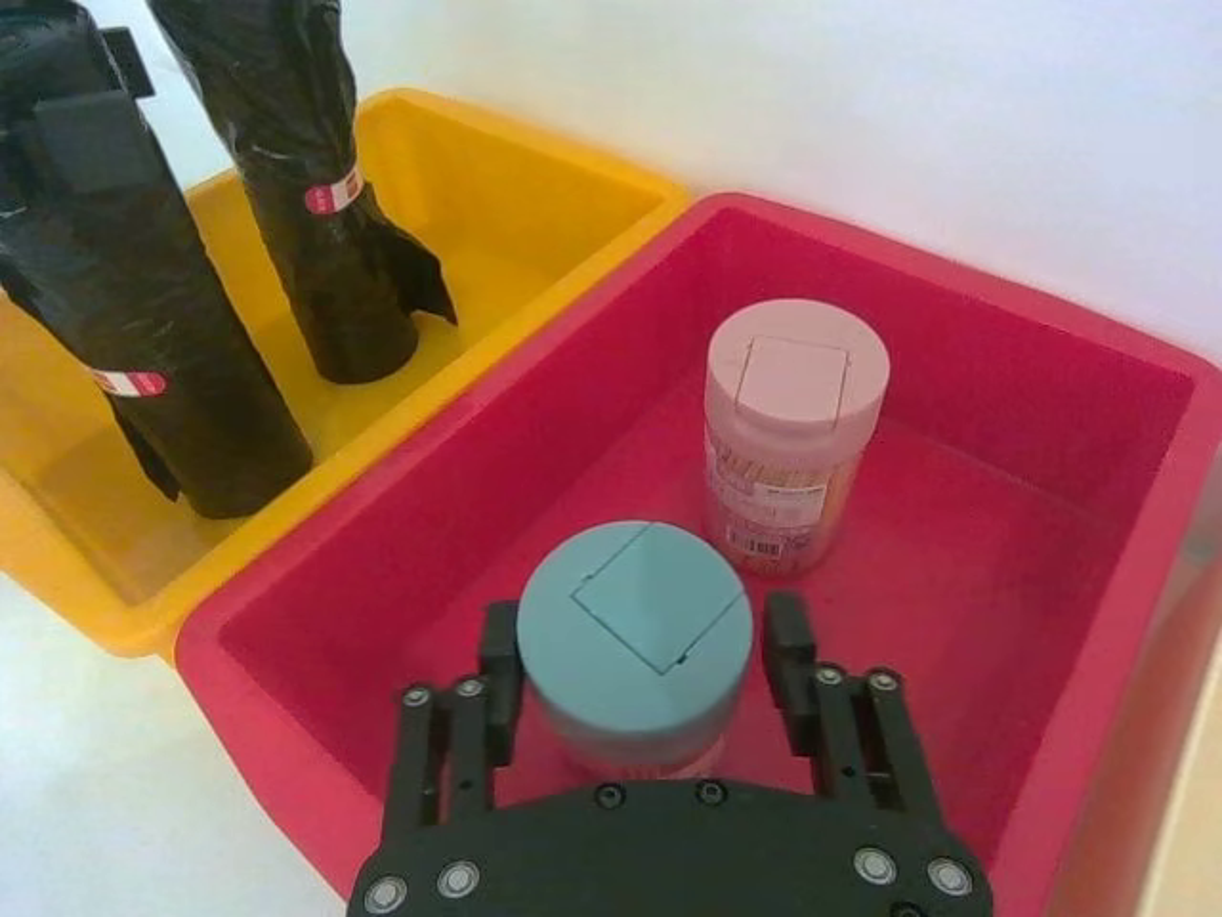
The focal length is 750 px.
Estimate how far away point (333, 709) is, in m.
0.219
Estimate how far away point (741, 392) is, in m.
0.200
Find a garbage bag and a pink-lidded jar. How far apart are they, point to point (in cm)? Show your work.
Garbage bag: at (104, 262), depth ≈ 19.4 cm
Pink-lidded jar: at (799, 371), depth ≈ 20.3 cm
Gap across the image ≈ 18.5 cm
Depth gap = 20.3 - 19.4 = 0.9 cm
Total distance = √(gap across the image² + depth gap²) = √(18.5² + 0.9²) = 18.5 cm
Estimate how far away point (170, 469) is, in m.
0.254
